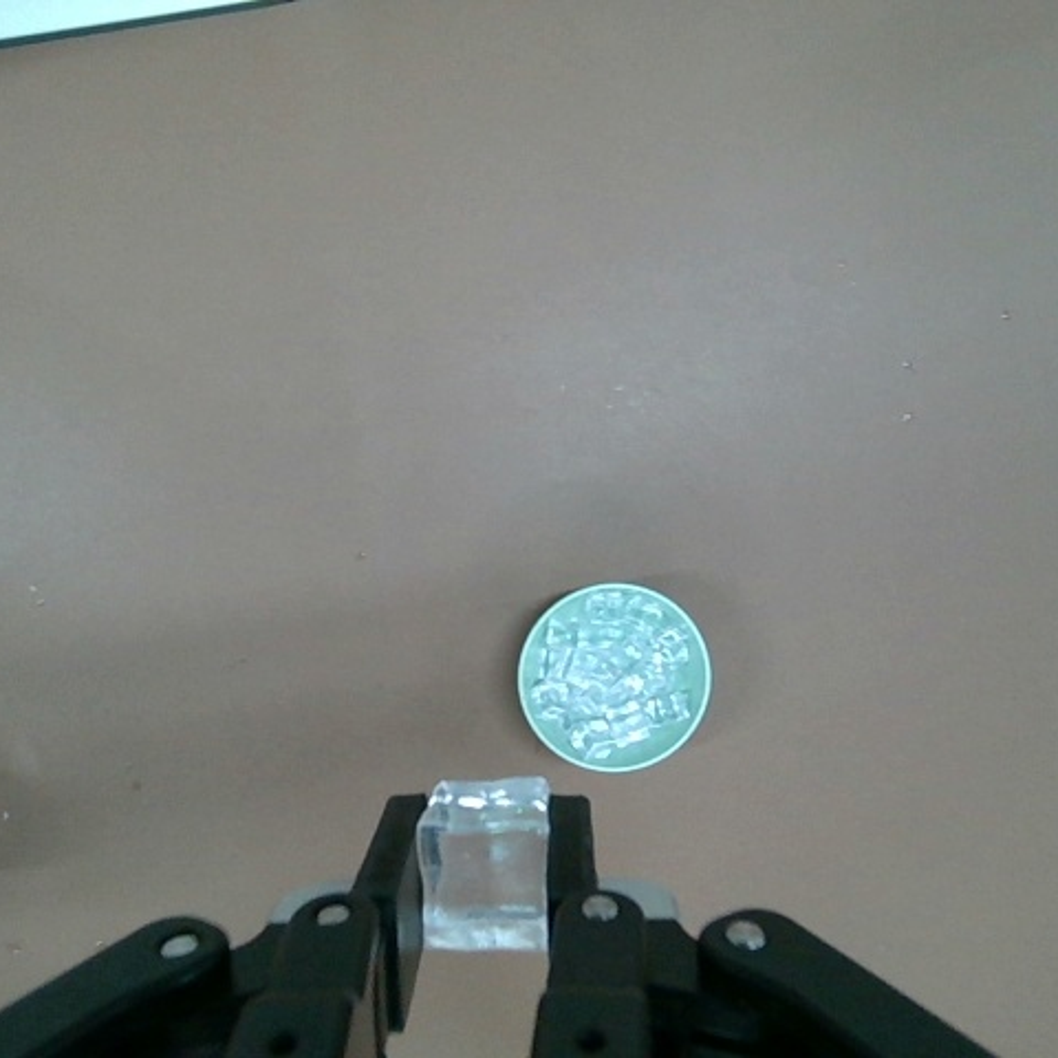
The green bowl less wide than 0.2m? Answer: Yes
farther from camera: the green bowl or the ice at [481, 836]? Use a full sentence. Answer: Checking the green bowl against the ice at [481, 836], the farther from the camera turns out to be the green bowl.
